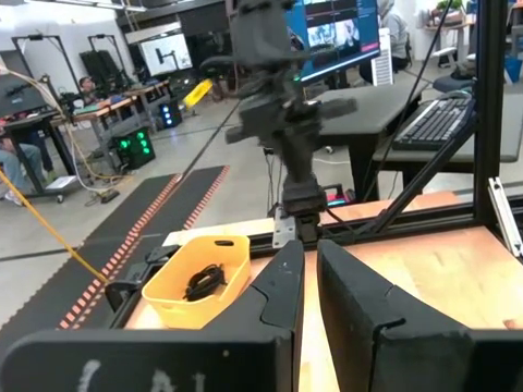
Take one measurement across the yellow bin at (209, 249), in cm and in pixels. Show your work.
Actual size ≈ 21.8 cm
Edge pixels: (161, 320), (244, 237)
Size in the image = √((244 − 161)² + (320 − 237)²) = 117 px
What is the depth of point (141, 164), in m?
4.610
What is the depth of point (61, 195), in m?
4.028
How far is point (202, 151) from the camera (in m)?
4.545
